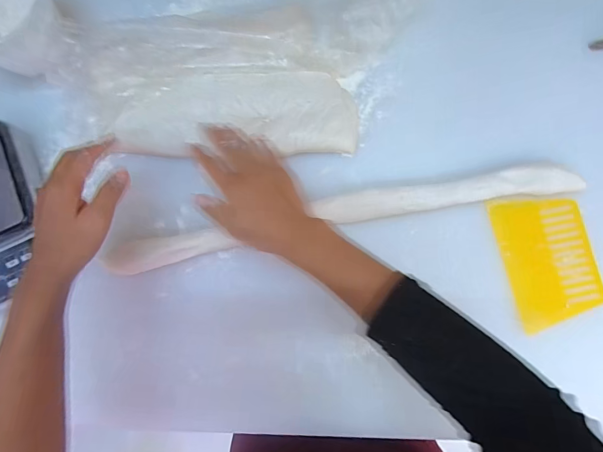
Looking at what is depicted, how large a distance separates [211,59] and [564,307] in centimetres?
50.5

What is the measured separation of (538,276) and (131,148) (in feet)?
1.685

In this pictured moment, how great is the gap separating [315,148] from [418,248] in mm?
174

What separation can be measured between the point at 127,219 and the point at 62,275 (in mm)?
144

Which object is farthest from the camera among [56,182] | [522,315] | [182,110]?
[182,110]

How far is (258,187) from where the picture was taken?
33.1cm

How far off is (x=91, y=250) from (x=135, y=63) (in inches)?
9.94

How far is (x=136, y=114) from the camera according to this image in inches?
16.87

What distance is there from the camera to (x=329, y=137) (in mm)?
422

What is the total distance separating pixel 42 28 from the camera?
16.45 inches

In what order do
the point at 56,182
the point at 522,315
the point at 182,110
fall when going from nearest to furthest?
the point at 56,182 < the point at 522,315 < the point at 182,110

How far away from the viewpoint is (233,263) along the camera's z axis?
0.424 m

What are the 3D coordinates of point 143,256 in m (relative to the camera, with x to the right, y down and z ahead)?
(-0.185, 0.036, 0.402)

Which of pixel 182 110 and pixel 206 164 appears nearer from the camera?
pixel 206 164

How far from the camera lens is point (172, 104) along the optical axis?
0.428 m

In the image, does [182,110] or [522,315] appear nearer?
[522,315]

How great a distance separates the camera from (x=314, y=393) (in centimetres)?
40.2

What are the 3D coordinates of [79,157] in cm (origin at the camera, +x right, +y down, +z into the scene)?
(-21.1, -6.5, 32.7)

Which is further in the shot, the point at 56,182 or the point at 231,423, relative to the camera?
the point at 231,423

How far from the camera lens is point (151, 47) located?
0.421m

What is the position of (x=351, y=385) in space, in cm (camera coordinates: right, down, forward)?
(5.7, 18.0, 38.7)

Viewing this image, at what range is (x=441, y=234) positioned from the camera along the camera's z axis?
414mm

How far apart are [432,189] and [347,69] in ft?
0.628
